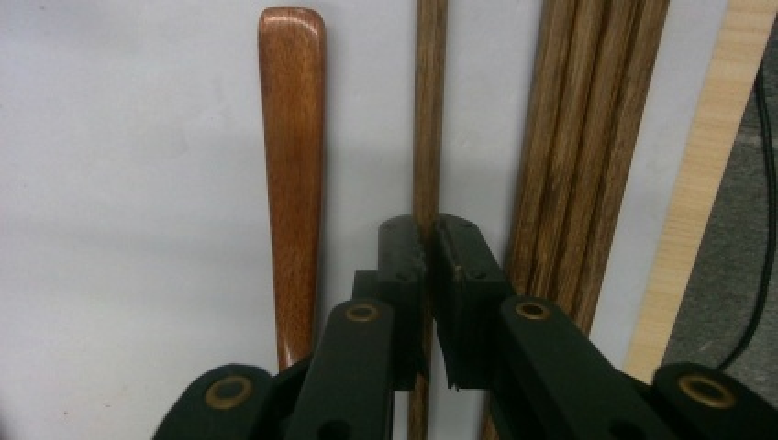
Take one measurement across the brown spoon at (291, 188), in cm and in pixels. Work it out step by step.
True size: about 1.3 cm
Edge pixels: (268, 188), (322, 188)
Apparent size = 322 - 268 = 54 px
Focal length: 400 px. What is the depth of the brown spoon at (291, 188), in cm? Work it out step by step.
Distance from the camera = focal length * true size / apparent size = 400 * 1.3 / 54 = 9.6 cm
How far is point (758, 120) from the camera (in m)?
0.737
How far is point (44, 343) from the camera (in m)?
0.119
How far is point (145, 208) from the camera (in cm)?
10.9
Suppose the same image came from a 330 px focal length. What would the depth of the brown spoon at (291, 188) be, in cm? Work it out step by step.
Distance from the camera = focal length * true size / apparent size = 330 * 1.3 / 54 = 7.9 cm
